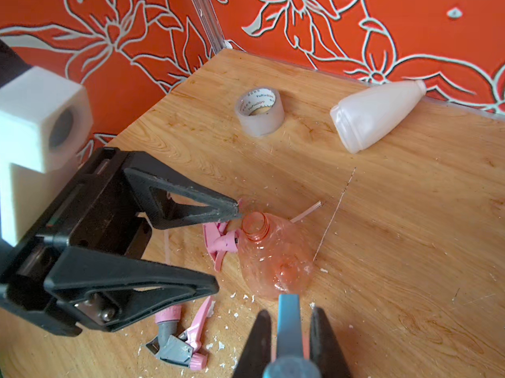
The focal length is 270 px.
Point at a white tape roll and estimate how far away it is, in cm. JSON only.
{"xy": [261, 122], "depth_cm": 51.5}
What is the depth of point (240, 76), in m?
0.690
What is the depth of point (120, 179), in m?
0.185
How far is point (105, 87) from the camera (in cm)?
64.5
